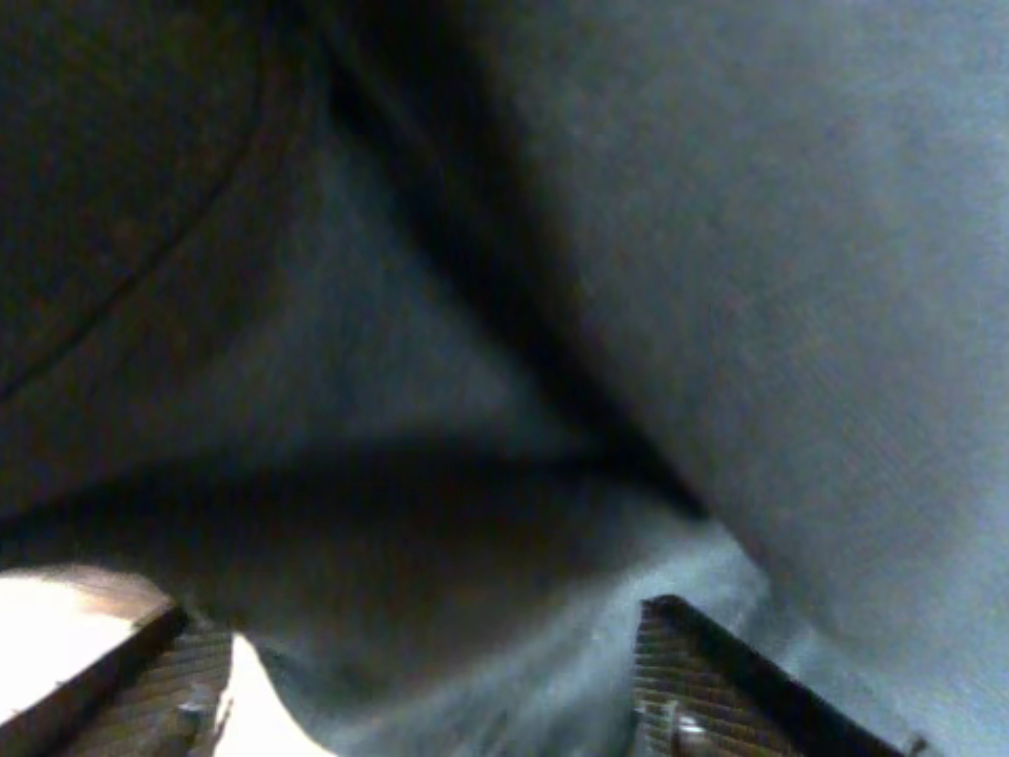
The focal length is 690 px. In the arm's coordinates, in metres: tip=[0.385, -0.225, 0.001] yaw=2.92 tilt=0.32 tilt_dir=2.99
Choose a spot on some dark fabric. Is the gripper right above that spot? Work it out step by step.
Dark fabric: at (688, 240)
Where the gripper would land: (429, 606)
Gap right in the picture: about 0.030 m
Gap up in the picture: about 0.053 m
Picture right, in the arm's axes = (cos(yaw), sin(yaw)) = (cos(2.92), sin(2.92)) = (-0.976, 0.220)
Picture up, in the arm's axes = (-sin(yaw), cos(yaw)) = (-0.220, -0.976)
Move = gap right * picture right + gap up * picture up = 0.030 * (-0.976, 0.220) + 0.053 * (-0.220, -0.976) = (-0.041, -0.045) m
Goal = tip + move = (0.385, -0.225) + (-0.041, -0.045) = (0.344, -0.270) m
Length of the move = sqrt((-0.041)^2 + (-0.045)^2) = 0.061 m
Lined up (within 0.02 m)? 0.061 >= 0.02, so no
